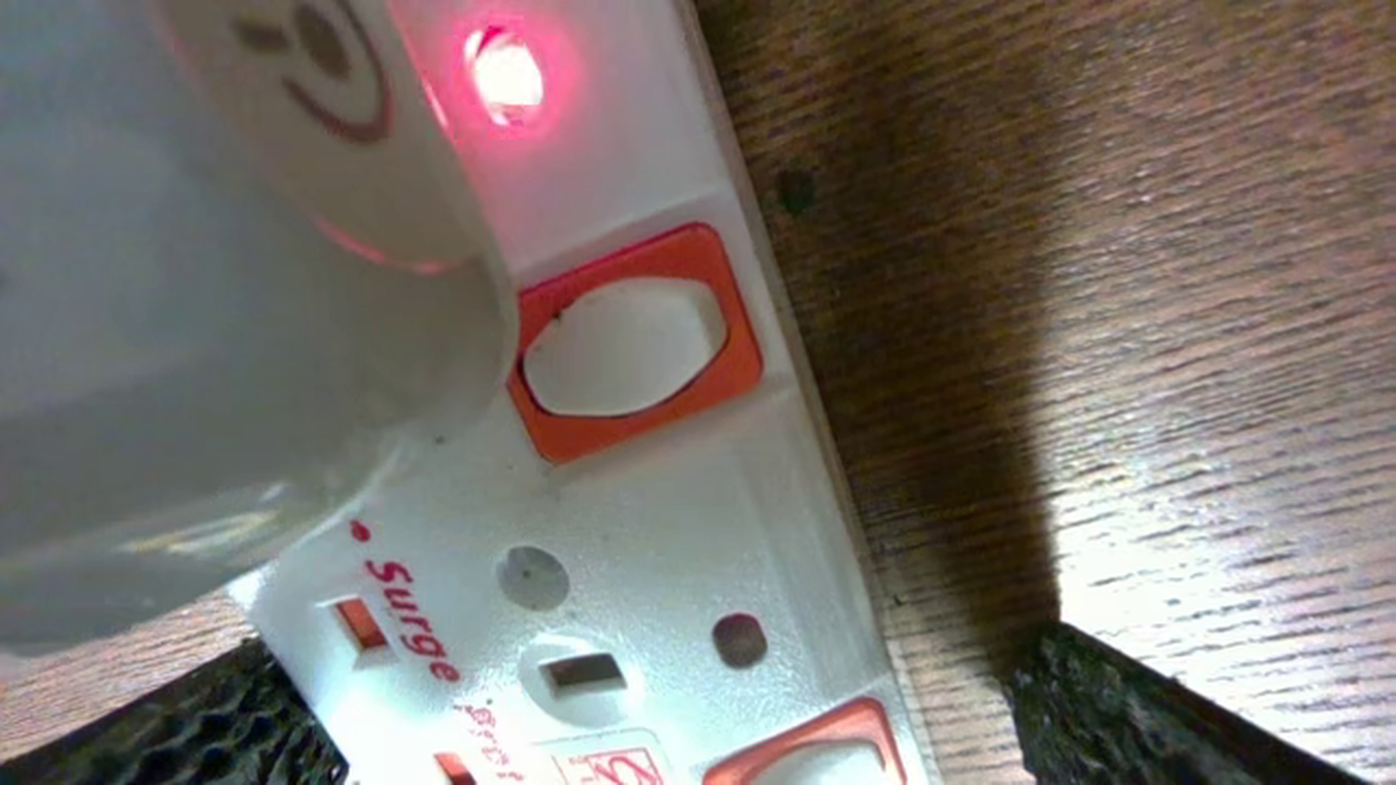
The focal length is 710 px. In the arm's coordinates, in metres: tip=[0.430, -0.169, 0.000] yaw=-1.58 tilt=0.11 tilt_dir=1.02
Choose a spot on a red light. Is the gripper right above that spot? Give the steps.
Red light: pixel (507, 70)
Spot straight below the gripper: (690, 649)
Gap right in the picture ≈ -0.013 m
Gap up in the picture ≈ 0.070 m
Picture right, in the arm's axes = (cos(yaw), sin(yaw)) = (cos(-1.58), sin(-1.58)) = (-0.009, -1.000)
Picture up, in the arm's axes = (-sin(yaw), cos(yaw)) = (1.000, -0.009)
Move = gap right * picture right + gap up * picture up = -0.013 * (-0.009, -1.000) + 0.070 * (1.000, -0.009) = (0.070, 0.012) m
New position = tip + move = (0.430, -0.169) + (0.070, 0.012) = (0.500, -0.157) m
Distance to move = sqrt(0.070^2 + 0.012^2) = 0.071 m
Lined up (within 0.02 m)? 0.071 >= 0.02, so no
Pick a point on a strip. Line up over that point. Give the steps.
Strip: pixel (720, 751)
Spot straight below the gripper: (690, 649)
Gap right in the picture ≈ 0.006 m
Gap up in the picture ≈ 0.003 m
Picture right, in the arm's axes = (cos(yaw), sin(yaw)) = (cos(-1.58), sin(-1.58)) = (-0.009, -1.000)
Picture up, in the arm's axes = (-sin(yaw), cos(yaw)) = (1.000, -0.009)
Move = gap right * picture right + gap up * picture up = 0.006 * (-0.009, -1.000) + 0.003 * (1.000, -0.009) = (0.003, -0.006) m
New position = tip + move = (0.430, -0.169) + (0.003, -0.006) = (0.433, -0.175) m
Distance to move = sqrt(0.003^2 + (-0.006)^2) = 0.007 m
Lined up before the move (within 0.02 m)? 0.007 < 0.02, so yes
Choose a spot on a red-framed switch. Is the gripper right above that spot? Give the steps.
Red-framed switch: pixel (633, 347)
Spot straight below the gripper: (690, 649)
Gap right in the picture ≈ -0.002 m
Gap up in the picture ≈ 0.048 m
Picture right, in the arm's axes = (cos(yaw), sin(yaw)) = (cos(-1.58), sin(-1.58)) = (-0.009, -1.000)
Picture up, in the arm's axes = (-sin(yaw), cos(yaw)) = (1.000, -0.009)
Move = gap right * picture right + gap up * picture up = -0.002 * (-0.009, -1.000) + 0.048 * (1.000, -0.009) = (0.048, 0.002) m
New position = tip + move = (0.430, -0.169) + (0.048, 0.002) = (0.478, -0.167) m
Distance to move = sqrt(0.048^2 + 0.002^2) = 0.048 m
Lined up (within 0.02 m)? 0.048 >= 0.02, so no
